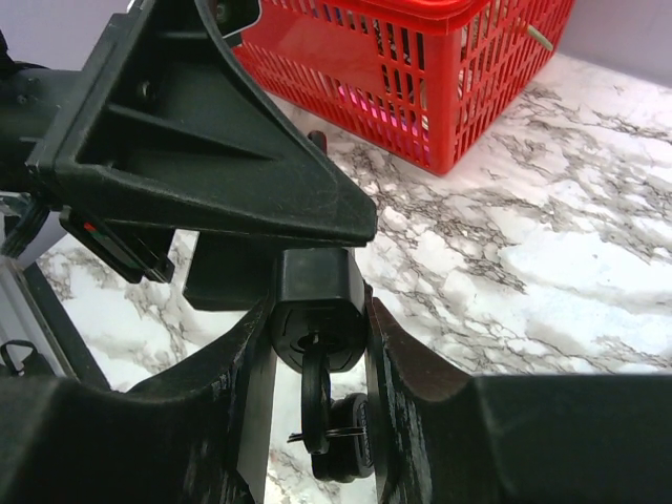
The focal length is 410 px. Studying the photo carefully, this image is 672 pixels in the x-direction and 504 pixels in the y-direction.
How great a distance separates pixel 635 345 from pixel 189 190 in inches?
16.15

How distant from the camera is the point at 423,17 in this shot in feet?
0.952

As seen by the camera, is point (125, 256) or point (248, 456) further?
point (125, 256)

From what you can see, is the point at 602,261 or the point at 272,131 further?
the point at 602,261

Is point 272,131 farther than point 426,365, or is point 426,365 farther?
point 272,131

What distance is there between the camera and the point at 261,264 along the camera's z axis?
0.536 ft

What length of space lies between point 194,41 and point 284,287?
9.0cm

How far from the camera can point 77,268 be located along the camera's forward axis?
0.577 metres

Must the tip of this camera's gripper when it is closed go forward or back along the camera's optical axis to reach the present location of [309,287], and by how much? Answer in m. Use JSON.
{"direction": "back", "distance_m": 0.038}

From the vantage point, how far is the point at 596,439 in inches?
1.23

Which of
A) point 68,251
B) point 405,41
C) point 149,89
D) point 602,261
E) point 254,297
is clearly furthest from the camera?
point 68,251

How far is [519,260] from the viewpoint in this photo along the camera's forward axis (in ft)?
1.417

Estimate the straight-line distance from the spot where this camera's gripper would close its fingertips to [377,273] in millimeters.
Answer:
318

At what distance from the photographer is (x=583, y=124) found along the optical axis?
0.498 meters

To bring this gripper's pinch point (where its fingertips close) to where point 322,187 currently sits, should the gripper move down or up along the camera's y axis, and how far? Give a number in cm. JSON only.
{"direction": "up", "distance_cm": 4.0}

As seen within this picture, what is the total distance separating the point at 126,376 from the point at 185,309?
0.099 metres

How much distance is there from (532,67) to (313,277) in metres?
0.533

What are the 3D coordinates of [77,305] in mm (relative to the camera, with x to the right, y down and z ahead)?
(-349, 68, 544)

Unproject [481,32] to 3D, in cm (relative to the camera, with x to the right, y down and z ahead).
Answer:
(11.8, -18.4, 33.9)

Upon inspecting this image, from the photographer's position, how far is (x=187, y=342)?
1.565ft

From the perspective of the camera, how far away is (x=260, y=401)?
0.111 meters

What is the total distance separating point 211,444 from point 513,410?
54 mm

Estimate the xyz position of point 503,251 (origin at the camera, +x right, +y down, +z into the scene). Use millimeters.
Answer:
(177, -3, 441)

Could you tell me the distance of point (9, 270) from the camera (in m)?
0.610

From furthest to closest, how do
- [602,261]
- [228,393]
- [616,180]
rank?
1. [616,180]
2. [602,261]
3. [228,393]

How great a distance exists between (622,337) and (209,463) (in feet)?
1.367

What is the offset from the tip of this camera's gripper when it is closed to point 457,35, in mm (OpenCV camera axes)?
(95, -185, 159)
